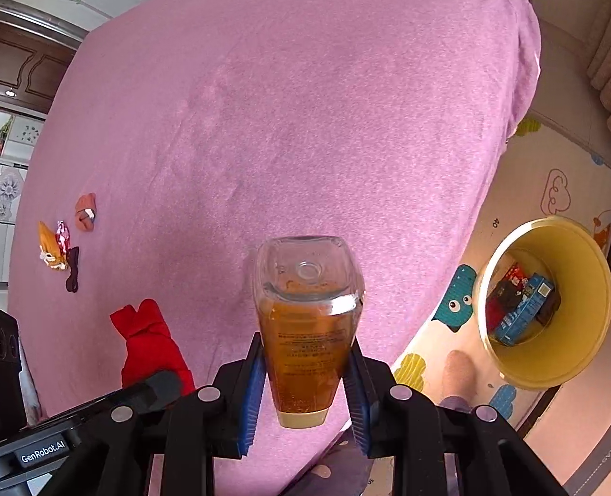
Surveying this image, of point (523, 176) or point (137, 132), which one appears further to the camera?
point (523, 176)

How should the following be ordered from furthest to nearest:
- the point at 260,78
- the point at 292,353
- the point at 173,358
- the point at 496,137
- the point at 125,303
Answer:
the point at 125,303
the point at 260,78
the point at 496,137
the point at 173,358
the point at 292,353

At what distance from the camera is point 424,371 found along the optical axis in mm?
648

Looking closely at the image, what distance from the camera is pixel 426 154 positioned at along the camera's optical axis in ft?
0.717

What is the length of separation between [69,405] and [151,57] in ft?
3.196

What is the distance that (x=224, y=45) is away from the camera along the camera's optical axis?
1.122ft

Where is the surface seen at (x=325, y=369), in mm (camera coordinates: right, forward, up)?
(7, 98, -43)

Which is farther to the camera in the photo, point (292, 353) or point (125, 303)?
point (125, 303)

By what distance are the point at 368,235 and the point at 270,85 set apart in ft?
0.658

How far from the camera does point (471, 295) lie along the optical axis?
62.0 centimetres

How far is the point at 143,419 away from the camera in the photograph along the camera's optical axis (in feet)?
0.207

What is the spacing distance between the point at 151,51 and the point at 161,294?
512 mm

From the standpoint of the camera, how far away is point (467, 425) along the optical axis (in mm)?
62

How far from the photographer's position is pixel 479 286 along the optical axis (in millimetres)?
407

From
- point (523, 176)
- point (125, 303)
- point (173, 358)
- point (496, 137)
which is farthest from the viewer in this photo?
point (523, 176)

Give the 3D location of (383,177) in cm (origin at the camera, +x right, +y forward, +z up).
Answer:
(6.3, 22.7, 5.8)

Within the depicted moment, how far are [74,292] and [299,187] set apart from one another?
57.6 centimetres

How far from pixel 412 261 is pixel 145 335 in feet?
0.666

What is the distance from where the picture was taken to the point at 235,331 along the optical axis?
0.927 feet

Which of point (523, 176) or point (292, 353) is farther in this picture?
point (523, 176)

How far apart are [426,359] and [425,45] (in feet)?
2.200

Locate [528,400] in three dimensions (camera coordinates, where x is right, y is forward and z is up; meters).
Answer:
(0.581, 0.510, -0.381)

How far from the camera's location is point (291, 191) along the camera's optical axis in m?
0.263
